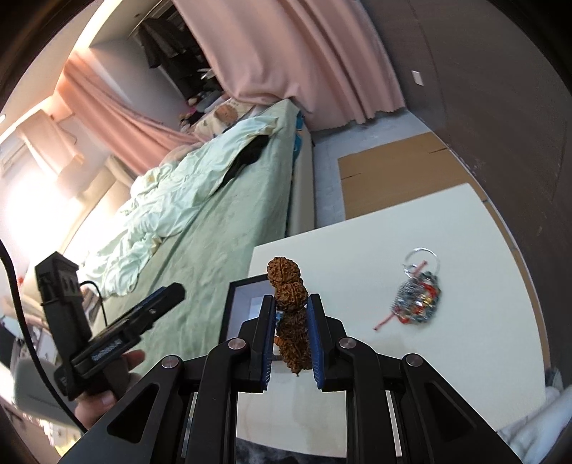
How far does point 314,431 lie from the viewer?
0.194 m

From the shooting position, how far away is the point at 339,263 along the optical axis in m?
0.336

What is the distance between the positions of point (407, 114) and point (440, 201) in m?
1.494

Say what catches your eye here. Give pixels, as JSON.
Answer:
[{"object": "brown seed-bead bracelet", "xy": [288, 307]}, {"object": "ring", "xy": [418, 293]}]

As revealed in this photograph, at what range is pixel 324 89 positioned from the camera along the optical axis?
124.8cm

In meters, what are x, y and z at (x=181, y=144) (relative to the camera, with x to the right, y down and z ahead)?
(-0.968, -0.915, 1.655)

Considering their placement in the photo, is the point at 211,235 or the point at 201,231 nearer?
the point at 211,235

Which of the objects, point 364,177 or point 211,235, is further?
point 364,177

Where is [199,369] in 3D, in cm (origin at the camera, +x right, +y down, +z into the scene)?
(-3.4, 4.7, 6.9)

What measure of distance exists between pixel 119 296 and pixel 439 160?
171.5 cm

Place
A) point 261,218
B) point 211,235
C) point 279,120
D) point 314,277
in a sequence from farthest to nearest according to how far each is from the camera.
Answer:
point 279,120 > point 211,235 > point 261,218 > point 314,277

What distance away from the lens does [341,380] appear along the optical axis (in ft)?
0.216

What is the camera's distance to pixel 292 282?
130 millimetres

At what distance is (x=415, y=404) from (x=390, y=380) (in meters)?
0.018

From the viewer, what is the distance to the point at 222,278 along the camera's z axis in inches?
18.08

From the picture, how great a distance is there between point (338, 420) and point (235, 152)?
33.36 inches

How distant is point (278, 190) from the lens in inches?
26.81

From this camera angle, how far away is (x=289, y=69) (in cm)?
116.0
